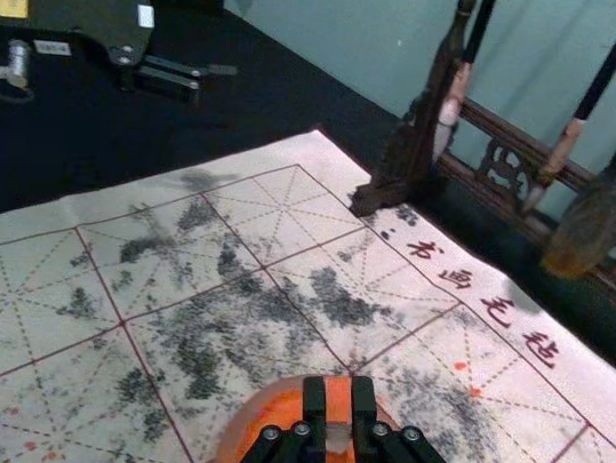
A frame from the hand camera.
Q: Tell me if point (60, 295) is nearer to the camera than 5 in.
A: no
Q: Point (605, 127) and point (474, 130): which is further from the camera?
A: Point (474, 130) is farther.
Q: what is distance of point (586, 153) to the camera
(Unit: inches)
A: About 14.4 in.
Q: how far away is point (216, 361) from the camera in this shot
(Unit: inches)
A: Its depth is about 10.2 in.
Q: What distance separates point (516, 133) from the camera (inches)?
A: About 11.4 in from the camera.
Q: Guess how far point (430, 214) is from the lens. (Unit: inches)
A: It's about 15.2 in away.
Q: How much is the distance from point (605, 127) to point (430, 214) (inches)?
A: It's about 5.9 in.
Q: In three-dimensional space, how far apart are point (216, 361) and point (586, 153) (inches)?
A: They're about 13.1 in apart.
